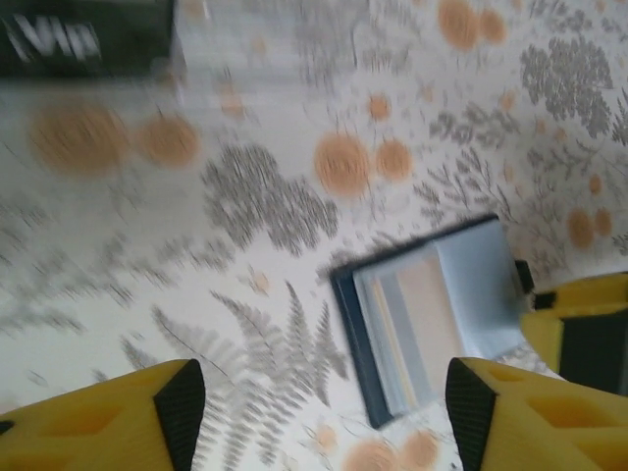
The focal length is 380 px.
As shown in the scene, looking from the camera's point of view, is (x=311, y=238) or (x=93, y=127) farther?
(x=311, y=238)

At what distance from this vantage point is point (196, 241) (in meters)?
0.203

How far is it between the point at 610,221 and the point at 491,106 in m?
0.191

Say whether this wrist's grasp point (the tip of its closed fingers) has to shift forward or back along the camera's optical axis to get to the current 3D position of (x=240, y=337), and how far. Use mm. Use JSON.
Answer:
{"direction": "forward", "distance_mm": 115}

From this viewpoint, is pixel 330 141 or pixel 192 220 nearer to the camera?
pixel 192 220

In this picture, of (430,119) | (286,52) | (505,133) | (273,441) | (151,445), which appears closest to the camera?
(151,445)

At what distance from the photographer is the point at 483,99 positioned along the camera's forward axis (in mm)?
314

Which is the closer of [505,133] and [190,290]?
[190,290]

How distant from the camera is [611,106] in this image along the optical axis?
1.328 feet

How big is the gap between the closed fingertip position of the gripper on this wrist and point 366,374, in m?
0.153

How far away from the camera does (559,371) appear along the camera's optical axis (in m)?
0.231

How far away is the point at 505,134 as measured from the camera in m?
0.323

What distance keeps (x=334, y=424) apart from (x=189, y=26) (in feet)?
0.803

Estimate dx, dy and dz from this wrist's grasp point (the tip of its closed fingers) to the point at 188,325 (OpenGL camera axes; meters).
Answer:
(-0.068, -0.012, -0.104)

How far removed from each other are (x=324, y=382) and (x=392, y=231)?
0.107m

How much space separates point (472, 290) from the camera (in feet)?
0.902

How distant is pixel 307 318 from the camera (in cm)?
22.7

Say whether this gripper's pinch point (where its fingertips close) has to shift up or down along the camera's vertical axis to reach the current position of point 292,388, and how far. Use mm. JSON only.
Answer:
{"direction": "down", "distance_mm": 53}

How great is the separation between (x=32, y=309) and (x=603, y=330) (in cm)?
29.2

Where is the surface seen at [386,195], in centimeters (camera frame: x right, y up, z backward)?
(4.7, 2.8, -26.1)

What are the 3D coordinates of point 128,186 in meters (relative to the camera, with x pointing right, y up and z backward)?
(-0.095, 0.025, -0.191)

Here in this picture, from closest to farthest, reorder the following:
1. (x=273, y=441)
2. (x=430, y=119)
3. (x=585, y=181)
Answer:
1. (x=273, y=441)
2. (x=430, y=119)
3. (x=585, y=181)

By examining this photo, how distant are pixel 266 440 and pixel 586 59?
1.519 ft

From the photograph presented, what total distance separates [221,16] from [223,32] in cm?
1.0

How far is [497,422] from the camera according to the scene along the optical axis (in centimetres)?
6.8

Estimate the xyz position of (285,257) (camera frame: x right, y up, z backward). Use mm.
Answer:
(-19, -13, -224)

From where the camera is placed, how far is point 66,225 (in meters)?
0.178
